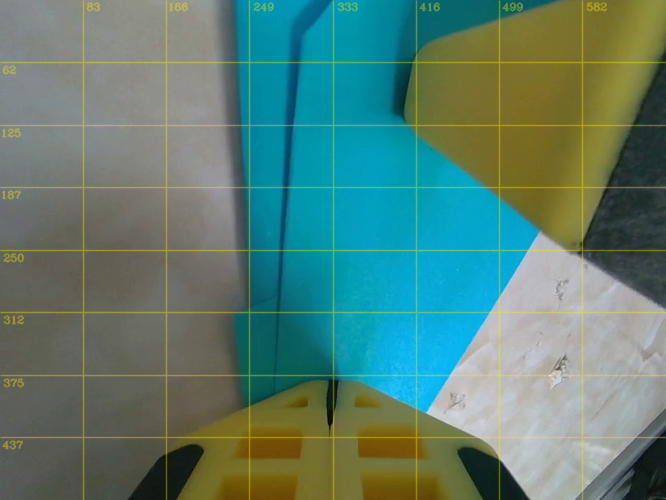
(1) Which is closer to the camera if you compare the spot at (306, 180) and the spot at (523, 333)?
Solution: In the comparison between the spot at (306, 180) and the spot at (523, 333), the closer to the camera is the spot at (306, 180).
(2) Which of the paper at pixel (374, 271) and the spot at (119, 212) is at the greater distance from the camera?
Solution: For the paper at pixel (374, 271) versus the spot at (119, 212), the deeper object is the paper at pixel (374, 271).
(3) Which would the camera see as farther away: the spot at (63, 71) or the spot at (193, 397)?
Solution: Between the spot at (63, 71) and the spot at (193, 397), the one lying at greater depth is the spot at (193, 397).
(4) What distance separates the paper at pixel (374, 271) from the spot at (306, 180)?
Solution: The paper at pixel (374, 271) and the spot at (306, 180) are 27mm apart.
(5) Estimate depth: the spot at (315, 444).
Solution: The distance between the lens and the spot at (315, 444) is 64mm.
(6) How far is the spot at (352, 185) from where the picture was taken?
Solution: Seen from the camera, the spot at (352, 185) lies at a depth of 80mm.
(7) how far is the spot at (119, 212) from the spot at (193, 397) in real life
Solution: The 3D distance between the spot at (193, 397) and the spot at (119, 212) comes to 37mm.
